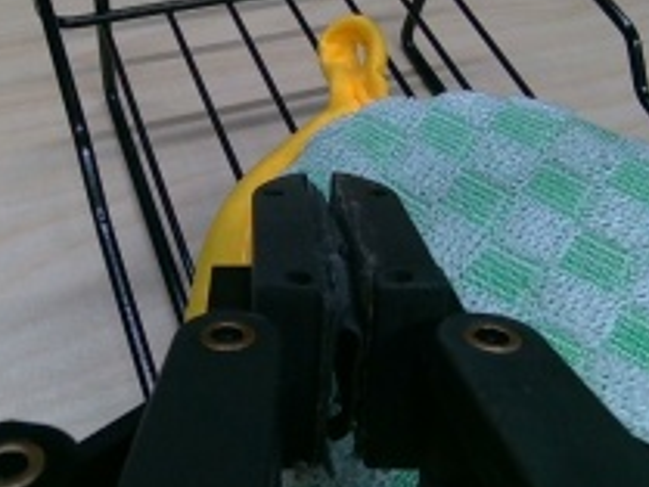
Q: Tell me the distance between the camera and pixel (420, 277). [cm]
A: Around 8cm.
Q: Which is nearer in depth, pixel (529, 7) or pixel (383, 268)?
A: Pixel (383, 268).
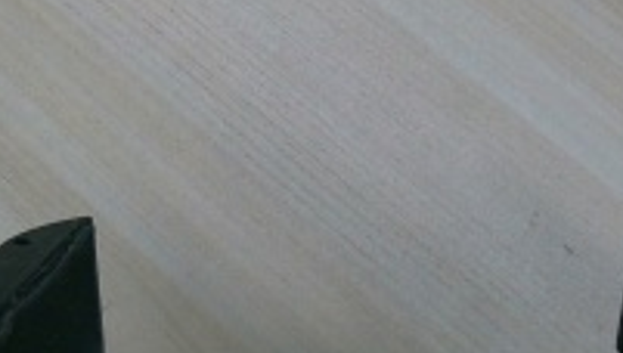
Q: Tell me the distance between the camera and pixel (134, 131). [cm]
A: Around 15cm.
Q: Which is nearer in depth, pixel (615, 29) or pixel (339, 339)?
A: Pixel (339, 339).
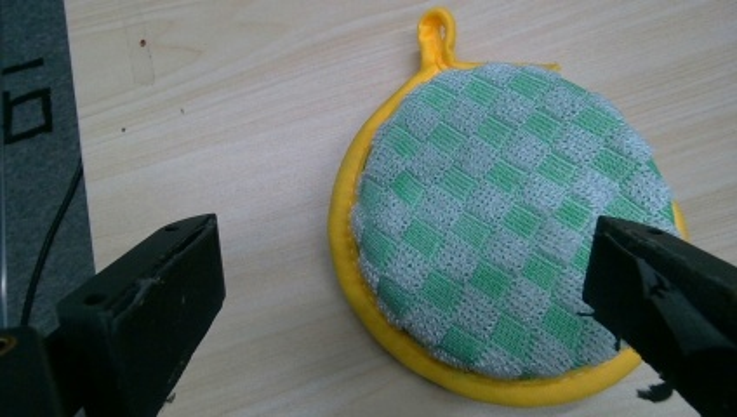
Q: Tell me the distance between the camera and pixel (635, 259). [cm]
A: Around 7cm.
Q: Which is nearer in depth, pixel (671, 285) or pixel (325, 388)?
A: Pixel (671, 285).
